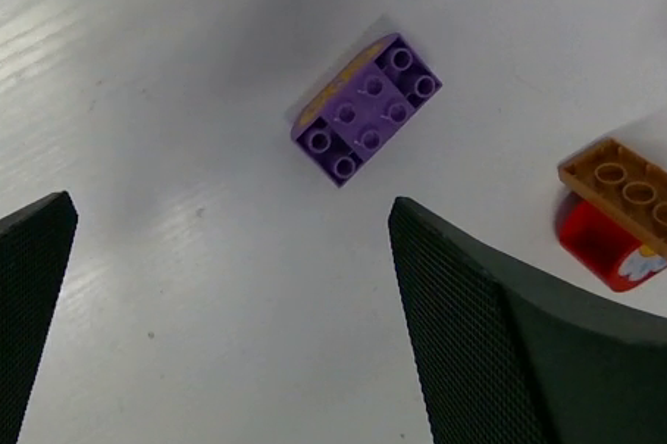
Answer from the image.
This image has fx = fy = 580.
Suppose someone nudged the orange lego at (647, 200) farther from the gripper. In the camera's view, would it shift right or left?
Right.
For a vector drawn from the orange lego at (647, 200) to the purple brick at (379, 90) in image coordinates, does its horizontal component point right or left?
Left.
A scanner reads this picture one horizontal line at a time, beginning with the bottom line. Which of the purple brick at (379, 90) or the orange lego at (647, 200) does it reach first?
The orange lego.
